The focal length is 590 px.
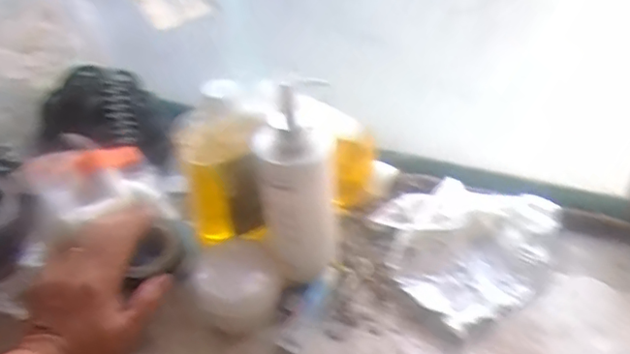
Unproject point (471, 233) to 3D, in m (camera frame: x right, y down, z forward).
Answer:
(0.128, 0.046, 0.483)

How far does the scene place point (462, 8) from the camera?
472 mm

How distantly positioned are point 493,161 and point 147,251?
318 mm

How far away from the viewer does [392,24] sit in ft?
1.631

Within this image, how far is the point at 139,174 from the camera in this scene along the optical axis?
22.35 inches

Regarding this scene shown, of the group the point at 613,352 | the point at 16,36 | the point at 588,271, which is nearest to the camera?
the point at 613,352

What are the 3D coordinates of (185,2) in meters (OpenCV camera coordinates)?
(-0.119, -0.161, 0.541)

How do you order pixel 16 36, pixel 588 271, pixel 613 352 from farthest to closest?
pixel 16 36 → pixel 588 271 → pixel 613 352

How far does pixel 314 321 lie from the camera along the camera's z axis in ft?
1.521

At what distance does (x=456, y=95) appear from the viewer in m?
0.522

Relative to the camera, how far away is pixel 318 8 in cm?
50.6

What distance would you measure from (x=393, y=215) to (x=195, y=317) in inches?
7.59

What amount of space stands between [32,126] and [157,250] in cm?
25.0

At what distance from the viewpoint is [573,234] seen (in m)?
0.508

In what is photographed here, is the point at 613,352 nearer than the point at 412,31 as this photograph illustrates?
Yes

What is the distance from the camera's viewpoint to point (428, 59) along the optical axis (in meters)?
0.509

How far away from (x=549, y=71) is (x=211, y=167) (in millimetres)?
286

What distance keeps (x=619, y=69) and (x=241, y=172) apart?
30.8cm

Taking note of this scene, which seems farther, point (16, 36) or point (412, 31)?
point (16, 36)

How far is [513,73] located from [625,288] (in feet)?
0.651

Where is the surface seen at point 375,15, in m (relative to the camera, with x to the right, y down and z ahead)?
(0.051, -0.136, 0.497)

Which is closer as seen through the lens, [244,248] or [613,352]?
[613,352]

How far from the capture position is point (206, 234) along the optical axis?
20.23 inches
